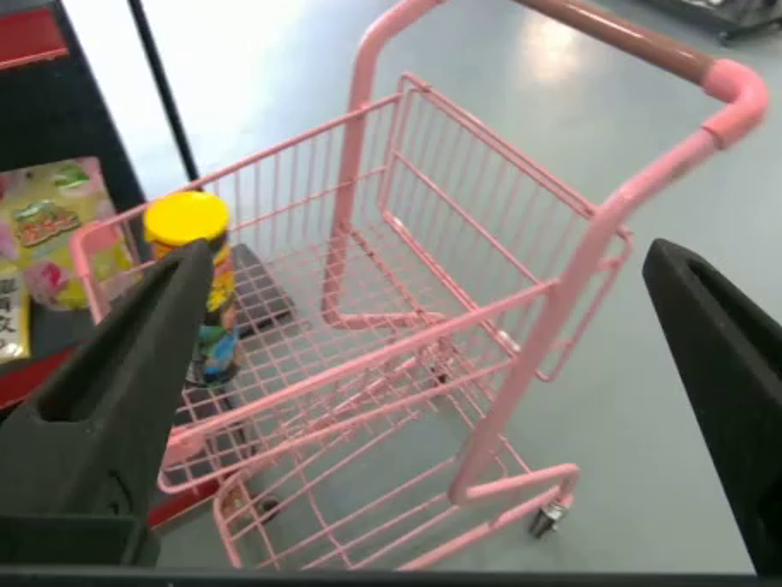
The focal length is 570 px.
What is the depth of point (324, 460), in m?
1.150
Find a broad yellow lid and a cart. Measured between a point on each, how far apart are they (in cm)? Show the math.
Broad yellow lid: at (187, 217), depth ≈ 47.9 cm
Cart: at (355, 452), depth ≈ 114.3 cm
Gap across the image ≈ 42.0 cm
Depth gap = 114.3 − 47.9 = 66.4 cm
Distance = √(gap across the image² + depth gap²) = √(42.0² + 66.4²) = 78.6 cm
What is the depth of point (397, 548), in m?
1.053
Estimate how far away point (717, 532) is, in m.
1.098
